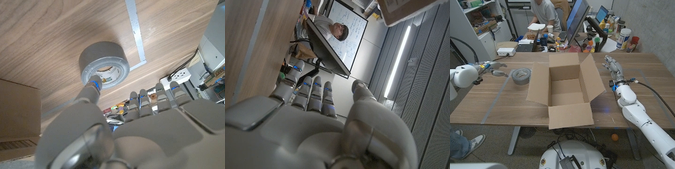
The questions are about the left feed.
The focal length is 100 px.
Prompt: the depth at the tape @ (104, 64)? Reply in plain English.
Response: Measured from the camera, the tape @ (104, 64) is 25.9 centimeters away.

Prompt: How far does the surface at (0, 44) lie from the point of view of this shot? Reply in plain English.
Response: Looking through the camera, the surface at (0, 44) is about 21.8 centimeters away.

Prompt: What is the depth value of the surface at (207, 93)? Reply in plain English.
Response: Seen from the camera, the surface at (207, 93) lies at a depth of 177.2 centimeters.

